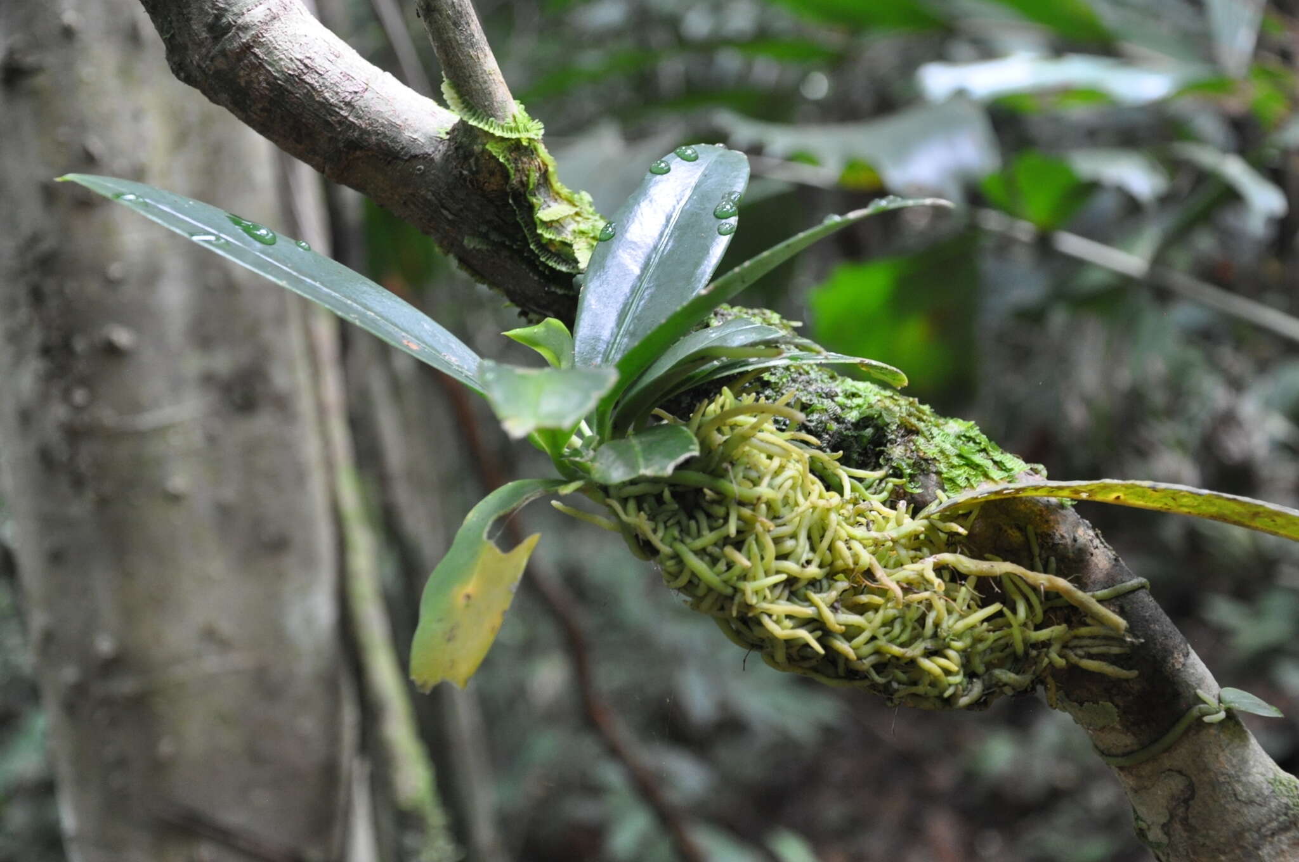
**How far is it from the spot at pixel [786, 483] over to the glossy green leaf at [298, 272]?**
Just about 137 millimeters.

**How far into the scene is the glossy green leaf at [298, 272], counting from the camera?**
About 297 millimeters from the camera.

**The yellowing leaf at [470, 591] — depth?**
295 millimeters.

**Kindly provide the distance between the spot at pixel [1171, 680] and the yellowing leaf at [470, 591].**
It comes to 180 millimeters.

**How far is the spot at pixel [940, 566] from where the picture was taken?**
The depth is 309 millimeters.

**How far apart, point to point, are the spot at pixel [940, 566] and the spot at pixel [1126, 710]?**
About 59 millimeters.

**please estimate depth for the spot at pixel [1126, 710]**
That's 301 millimeters.

